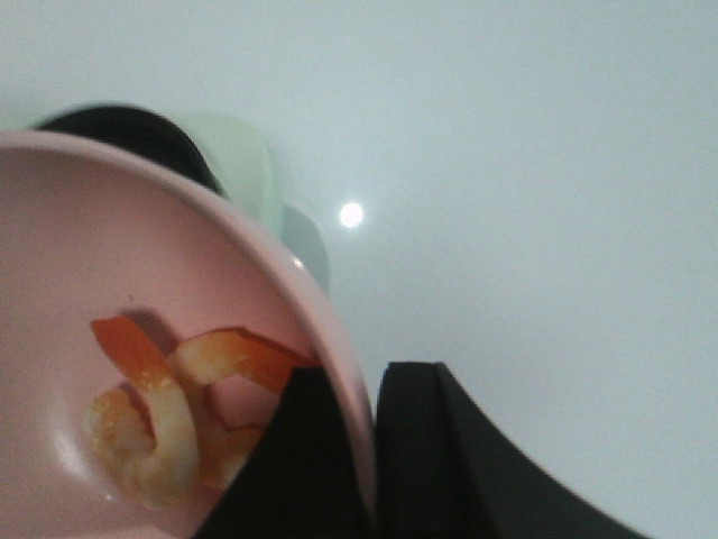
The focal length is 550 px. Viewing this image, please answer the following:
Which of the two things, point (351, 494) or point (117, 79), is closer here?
point (351, 494)

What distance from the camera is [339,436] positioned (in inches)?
3.45

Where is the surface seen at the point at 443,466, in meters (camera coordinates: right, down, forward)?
(0.013, 0.031, 0.082)

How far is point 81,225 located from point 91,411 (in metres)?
0.05

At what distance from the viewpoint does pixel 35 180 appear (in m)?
0.12

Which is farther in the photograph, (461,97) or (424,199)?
(461,97)

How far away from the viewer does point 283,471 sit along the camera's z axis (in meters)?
0.08

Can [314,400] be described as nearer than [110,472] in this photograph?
Yes

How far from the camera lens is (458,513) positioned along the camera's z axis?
7.3 centimetres

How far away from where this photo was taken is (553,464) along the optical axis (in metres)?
0.27

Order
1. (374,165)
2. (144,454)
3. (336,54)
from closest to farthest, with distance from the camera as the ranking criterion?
(144,454)
(374,165)
(336,54)

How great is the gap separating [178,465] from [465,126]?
11.16 inches

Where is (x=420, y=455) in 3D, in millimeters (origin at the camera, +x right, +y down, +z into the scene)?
(10, 30, 85)

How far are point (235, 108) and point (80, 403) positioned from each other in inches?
11.45

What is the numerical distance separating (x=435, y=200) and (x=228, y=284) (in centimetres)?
23.0

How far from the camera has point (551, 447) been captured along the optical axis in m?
0.28

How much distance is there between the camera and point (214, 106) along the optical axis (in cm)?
40.5

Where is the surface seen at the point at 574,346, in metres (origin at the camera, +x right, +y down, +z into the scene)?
(0.116, 0.048, 0.294)

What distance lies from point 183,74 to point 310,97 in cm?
10.3

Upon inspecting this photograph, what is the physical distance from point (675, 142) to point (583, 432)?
7.02 inches

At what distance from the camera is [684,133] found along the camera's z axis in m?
0.33

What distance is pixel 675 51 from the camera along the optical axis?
1.145ft

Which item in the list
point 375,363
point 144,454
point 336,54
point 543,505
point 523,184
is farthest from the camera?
point 336,54
